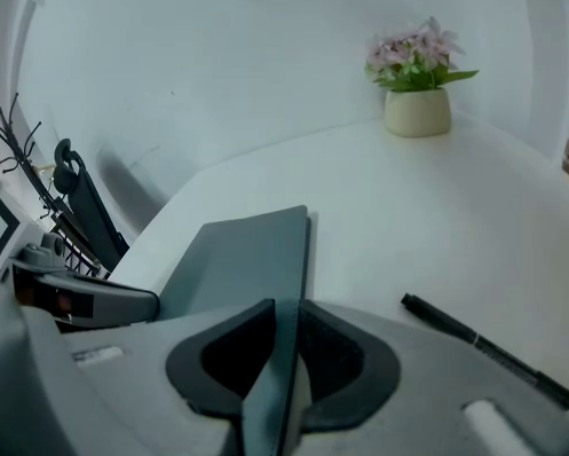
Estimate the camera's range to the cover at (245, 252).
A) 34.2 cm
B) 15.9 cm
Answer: B
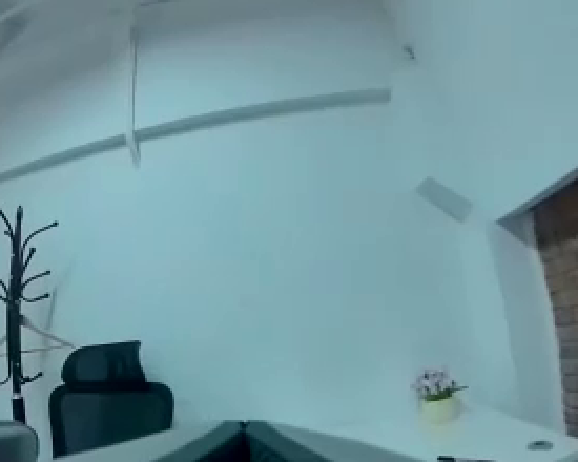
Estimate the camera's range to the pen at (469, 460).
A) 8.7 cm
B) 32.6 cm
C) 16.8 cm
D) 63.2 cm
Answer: D
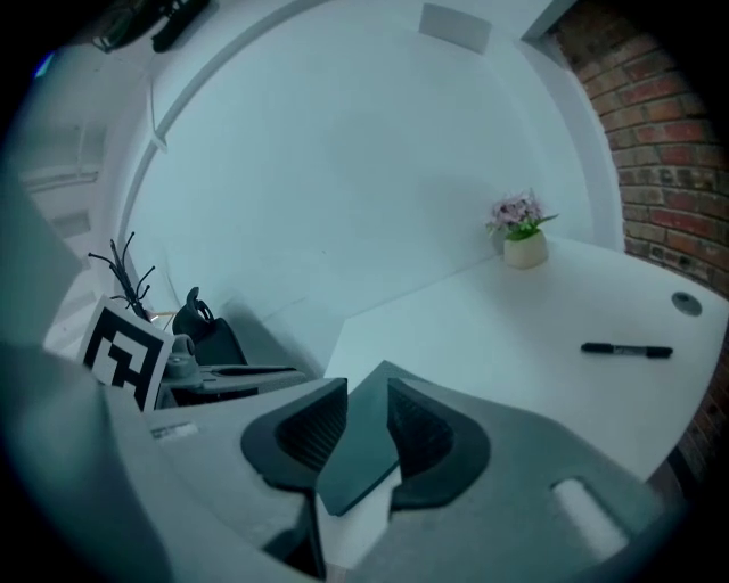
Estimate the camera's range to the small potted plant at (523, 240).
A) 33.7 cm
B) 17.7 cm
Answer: A
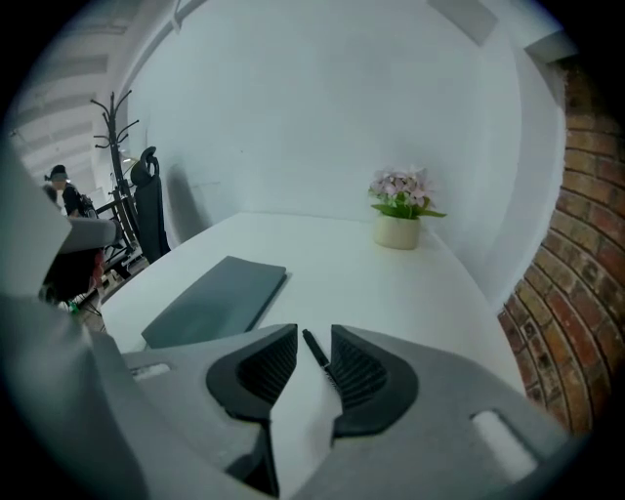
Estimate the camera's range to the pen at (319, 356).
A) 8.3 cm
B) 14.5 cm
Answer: B
